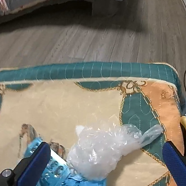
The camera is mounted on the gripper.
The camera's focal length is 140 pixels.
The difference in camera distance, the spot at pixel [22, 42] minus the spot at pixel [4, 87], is 512 millimeters.
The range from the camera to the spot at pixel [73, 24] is 812 millimeters.
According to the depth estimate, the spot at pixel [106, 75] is 268 millimeters from the camera.
